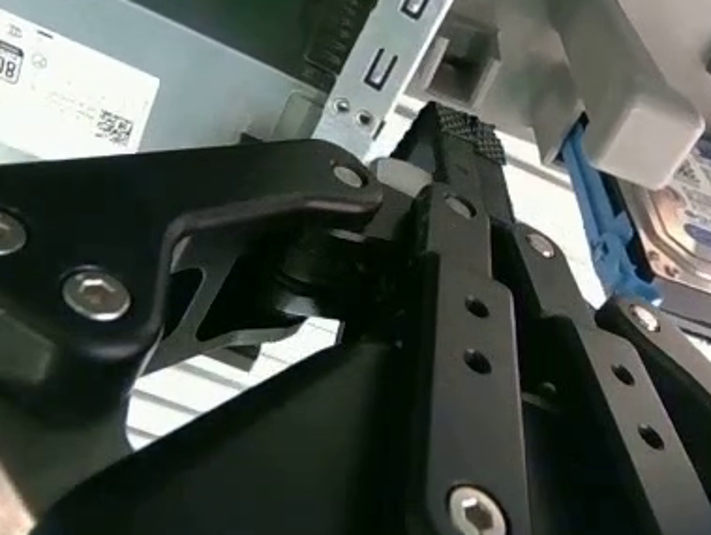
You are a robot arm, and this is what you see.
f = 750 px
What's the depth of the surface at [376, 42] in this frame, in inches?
approximately 7.3 inches
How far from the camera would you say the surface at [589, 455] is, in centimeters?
approximately 8.5 centimeters
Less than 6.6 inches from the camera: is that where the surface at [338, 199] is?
yes
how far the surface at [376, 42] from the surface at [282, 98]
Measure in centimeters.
approximately 3.9 centimeters
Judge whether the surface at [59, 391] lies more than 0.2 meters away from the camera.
no
